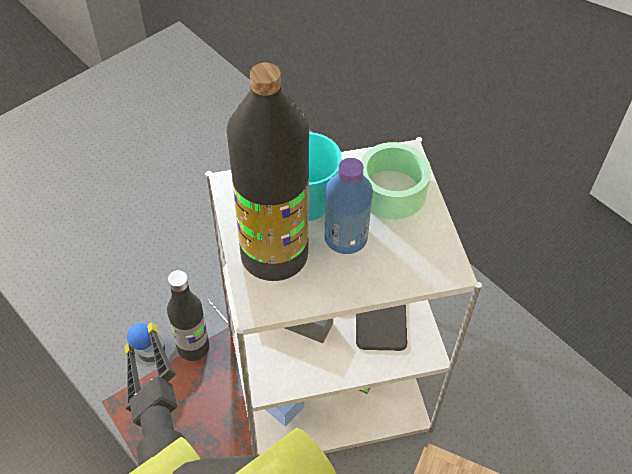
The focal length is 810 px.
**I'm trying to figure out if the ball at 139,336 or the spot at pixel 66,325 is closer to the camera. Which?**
ball at 139,336

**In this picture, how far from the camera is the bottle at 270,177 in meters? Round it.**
0.9

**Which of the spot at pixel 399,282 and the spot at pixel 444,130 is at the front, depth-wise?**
spot at pixel 399,282

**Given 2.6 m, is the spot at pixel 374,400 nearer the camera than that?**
yes

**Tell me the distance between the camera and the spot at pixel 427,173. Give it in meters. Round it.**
1.1

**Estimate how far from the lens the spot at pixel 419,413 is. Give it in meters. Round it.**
1.4

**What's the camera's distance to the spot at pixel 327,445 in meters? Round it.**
1.4

